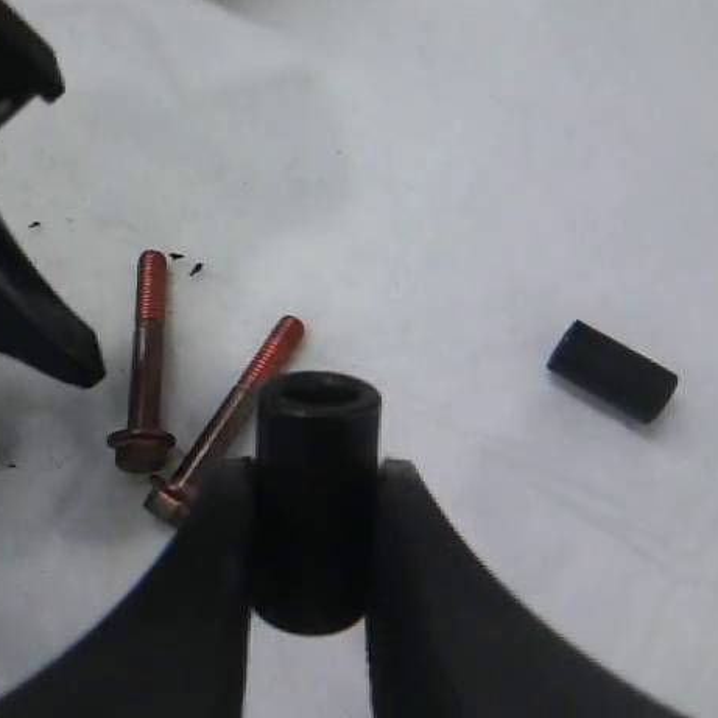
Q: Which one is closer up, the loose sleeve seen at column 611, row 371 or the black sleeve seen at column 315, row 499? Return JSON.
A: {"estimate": "black sleeve"}
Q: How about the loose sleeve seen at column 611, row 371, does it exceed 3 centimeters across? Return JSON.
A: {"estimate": false}
